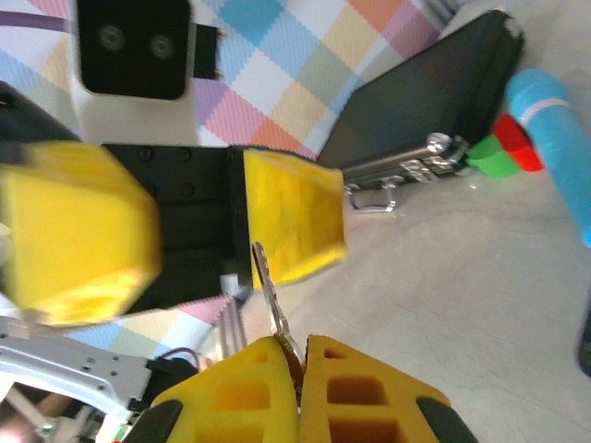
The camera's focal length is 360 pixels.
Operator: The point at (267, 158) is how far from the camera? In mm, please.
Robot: Roughly 142 millimetres.
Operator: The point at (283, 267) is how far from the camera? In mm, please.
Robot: Roughly 133 millimetres.
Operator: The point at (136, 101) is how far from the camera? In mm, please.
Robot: Roughly 151 millimetres.
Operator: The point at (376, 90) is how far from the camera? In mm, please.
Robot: Roughly 577 millimetres.
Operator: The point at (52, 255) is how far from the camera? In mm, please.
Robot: Roughly 75 millimetres.
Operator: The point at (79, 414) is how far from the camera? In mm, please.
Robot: Roughly 1173 millimetres.
